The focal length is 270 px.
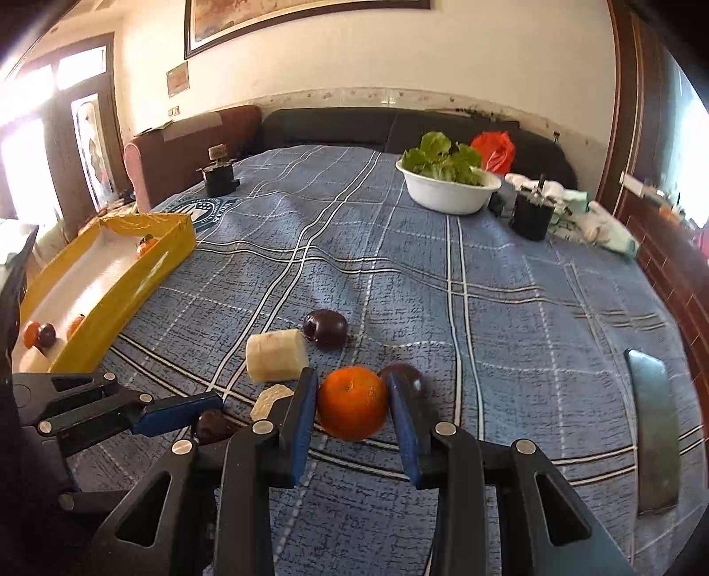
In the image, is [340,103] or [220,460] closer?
[220,460]

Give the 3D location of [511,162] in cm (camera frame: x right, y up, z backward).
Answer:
(56.6, 50.6, -73.6)

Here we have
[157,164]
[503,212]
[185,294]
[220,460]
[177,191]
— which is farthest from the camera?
[177,191]

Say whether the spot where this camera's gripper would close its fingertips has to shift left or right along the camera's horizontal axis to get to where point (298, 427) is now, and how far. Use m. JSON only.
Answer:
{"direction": "left", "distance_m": 0.018}

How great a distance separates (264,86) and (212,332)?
2.01 meters

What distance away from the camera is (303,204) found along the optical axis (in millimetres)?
349

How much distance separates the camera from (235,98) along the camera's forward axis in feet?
4.79

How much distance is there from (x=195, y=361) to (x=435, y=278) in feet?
0.69

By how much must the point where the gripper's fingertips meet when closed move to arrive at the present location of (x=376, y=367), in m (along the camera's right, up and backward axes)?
(0.015, -0.002, -0.040)

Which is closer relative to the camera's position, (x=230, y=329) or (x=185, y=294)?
(x=230, y=329)

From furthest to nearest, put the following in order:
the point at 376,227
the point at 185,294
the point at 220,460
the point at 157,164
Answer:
the point at 157,164 > the point at 376,227 > the point at 185,294 > the point at 220,460

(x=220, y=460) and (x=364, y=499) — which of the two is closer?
(x=220, y=460)

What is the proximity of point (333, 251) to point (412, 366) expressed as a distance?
150 mm

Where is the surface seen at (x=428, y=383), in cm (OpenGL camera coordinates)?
(4.6, -4.5, -15.2)

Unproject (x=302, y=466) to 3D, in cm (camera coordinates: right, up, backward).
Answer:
(-1.5, -5.0, -7.3)

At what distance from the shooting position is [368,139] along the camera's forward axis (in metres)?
1.27

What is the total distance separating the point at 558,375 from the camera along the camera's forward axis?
0.499 ft

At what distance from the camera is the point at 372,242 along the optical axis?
271mm

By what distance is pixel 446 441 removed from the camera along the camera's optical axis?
0.07 metres

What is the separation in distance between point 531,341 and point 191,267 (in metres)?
0.33

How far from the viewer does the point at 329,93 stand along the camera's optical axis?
1.32 m

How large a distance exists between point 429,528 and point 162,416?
14.3cm

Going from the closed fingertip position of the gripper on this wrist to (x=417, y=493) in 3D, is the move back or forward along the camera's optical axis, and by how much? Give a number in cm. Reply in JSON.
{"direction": "back", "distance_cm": 1.9}

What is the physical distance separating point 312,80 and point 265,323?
5.979 feet

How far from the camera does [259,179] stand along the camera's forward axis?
45.2 cm

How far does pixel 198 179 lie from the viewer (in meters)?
1.24

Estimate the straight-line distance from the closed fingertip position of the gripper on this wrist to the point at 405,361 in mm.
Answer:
53
